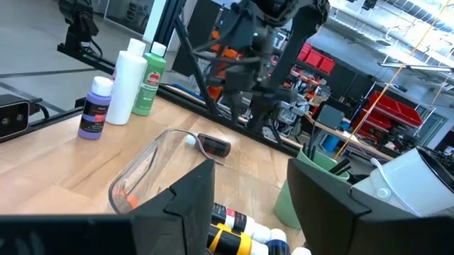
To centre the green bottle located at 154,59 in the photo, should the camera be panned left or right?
left

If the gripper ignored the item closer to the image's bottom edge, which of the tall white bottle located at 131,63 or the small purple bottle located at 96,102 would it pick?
the tall white bottle

